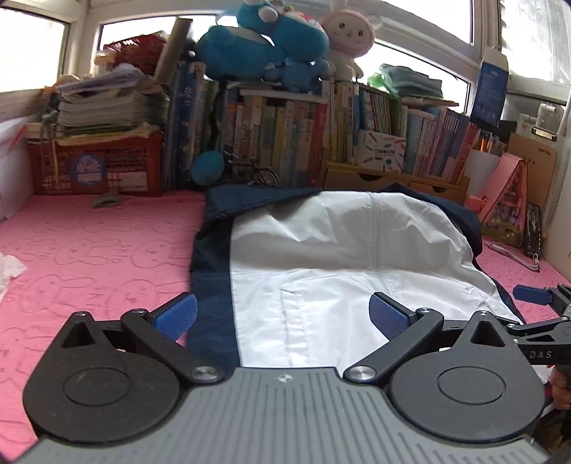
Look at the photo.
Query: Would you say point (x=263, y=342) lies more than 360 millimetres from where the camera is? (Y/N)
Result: N
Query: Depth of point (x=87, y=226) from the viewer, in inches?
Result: 14.4 inches
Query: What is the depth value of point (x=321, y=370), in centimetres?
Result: 6.1 centimetres
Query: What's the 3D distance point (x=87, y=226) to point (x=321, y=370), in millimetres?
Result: 464 millimetres
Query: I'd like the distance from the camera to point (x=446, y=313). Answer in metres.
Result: 0.278 metres
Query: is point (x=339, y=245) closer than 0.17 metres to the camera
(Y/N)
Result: N
